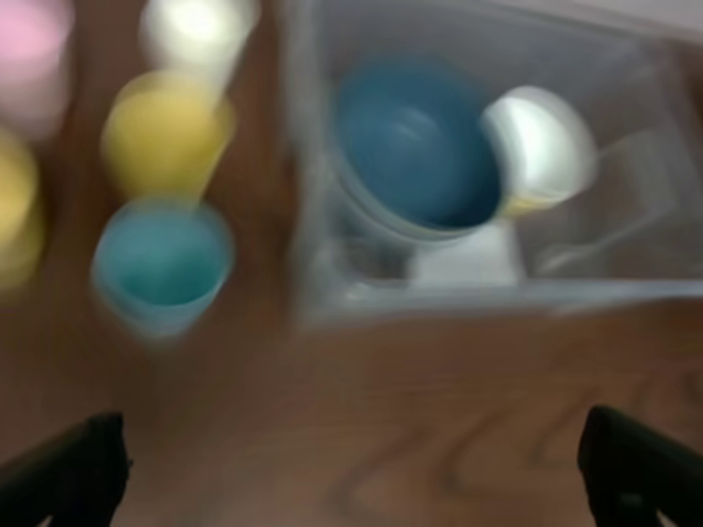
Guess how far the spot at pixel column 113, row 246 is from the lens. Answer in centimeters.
About 29.3 cm.
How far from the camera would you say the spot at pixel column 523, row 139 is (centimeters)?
It's roughly 52.0 cm from the lens.
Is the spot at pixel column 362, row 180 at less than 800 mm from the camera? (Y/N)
Y
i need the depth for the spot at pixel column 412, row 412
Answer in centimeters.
40.4 cm, roughly.
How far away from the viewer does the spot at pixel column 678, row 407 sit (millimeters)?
About 516 mm.
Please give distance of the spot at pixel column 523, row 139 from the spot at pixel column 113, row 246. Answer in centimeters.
roughly 42.4 cm
